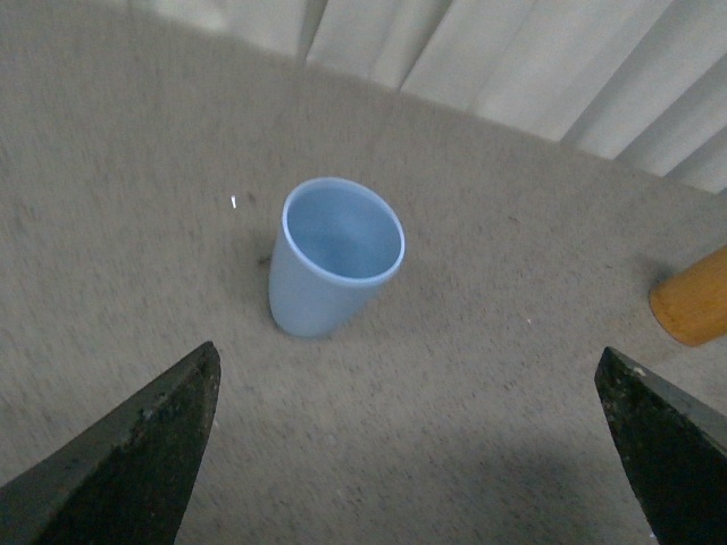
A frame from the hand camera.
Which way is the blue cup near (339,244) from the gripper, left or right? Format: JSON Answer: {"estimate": "left"}
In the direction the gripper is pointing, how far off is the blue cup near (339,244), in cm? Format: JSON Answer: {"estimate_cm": 22.4}
